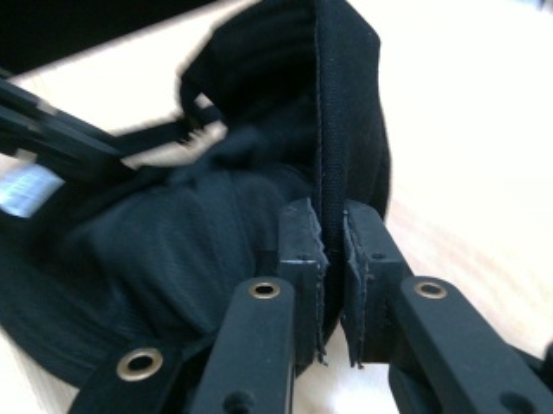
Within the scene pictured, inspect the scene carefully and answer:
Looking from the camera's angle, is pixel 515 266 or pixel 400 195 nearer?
pixel 515 266

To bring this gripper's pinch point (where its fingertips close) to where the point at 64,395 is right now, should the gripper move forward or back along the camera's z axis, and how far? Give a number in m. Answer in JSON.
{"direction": "forward", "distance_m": 0.060}

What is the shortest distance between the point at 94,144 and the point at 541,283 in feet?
0.829

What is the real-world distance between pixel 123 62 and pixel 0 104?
0.775 ft

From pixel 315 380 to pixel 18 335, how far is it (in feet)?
0.470

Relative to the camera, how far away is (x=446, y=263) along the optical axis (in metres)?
0.205

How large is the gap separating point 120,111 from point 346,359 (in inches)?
11.24

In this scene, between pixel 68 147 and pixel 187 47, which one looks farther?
pixel 187 47

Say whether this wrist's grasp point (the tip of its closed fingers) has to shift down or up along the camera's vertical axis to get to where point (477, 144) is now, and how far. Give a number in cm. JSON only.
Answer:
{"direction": "up", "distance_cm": 5.4}

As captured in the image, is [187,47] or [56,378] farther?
[187,47]

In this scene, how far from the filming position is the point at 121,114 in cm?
33.6

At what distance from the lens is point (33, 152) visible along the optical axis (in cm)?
19.2

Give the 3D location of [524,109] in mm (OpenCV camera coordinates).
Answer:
(206, -81, 301)

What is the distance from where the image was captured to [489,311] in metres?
0.183

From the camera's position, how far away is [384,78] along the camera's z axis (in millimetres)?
350

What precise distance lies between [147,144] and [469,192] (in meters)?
0.208

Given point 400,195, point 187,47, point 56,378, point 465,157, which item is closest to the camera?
point 56,378

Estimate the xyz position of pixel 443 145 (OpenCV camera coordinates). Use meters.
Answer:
(0.125, -0.046, 0.276)

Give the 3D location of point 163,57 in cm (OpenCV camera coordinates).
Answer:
(-12.3, -16.3, 41.2)

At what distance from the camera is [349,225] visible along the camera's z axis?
3.68 inches

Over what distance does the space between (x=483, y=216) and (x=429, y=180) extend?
0.042 metres

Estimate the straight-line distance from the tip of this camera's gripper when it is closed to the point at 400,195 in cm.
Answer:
14.9

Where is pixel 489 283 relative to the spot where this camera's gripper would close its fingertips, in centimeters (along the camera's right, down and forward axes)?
(10.0, 3.4, 8.2)

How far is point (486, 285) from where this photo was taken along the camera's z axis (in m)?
0.194

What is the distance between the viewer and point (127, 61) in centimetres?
41.3

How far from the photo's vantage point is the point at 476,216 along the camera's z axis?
0.226m

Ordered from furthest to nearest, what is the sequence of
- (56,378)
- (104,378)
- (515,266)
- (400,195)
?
(400,195) > (515,266) > (56,378) > (104,378)
